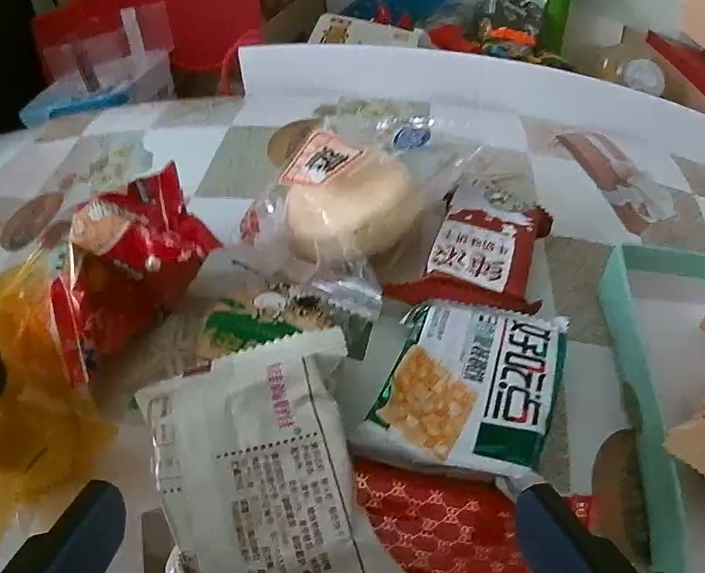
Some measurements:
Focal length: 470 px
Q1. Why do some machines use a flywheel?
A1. It stores rotational energy and smooths out changes in speed.

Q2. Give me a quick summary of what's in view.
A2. Several individually wrapped snacks lie on a table with a patterned cover, next to a teal-edged tray, with dark gripper tips at the bottom.

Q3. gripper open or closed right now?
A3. It's open.

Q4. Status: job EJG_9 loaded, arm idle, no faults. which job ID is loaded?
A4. EJG_9

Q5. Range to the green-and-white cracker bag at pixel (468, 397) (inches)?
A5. 5.3 in.

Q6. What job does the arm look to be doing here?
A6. Probably picking up packaged snacks.

